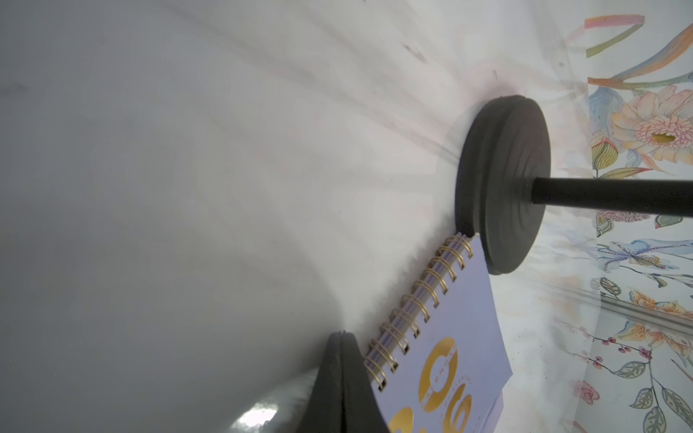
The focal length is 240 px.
<question>Is there a lilac calendar in view? Return a boolean.</question>
<answer>true</answer>
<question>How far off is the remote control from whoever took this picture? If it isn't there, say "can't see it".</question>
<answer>can't see it</answer>
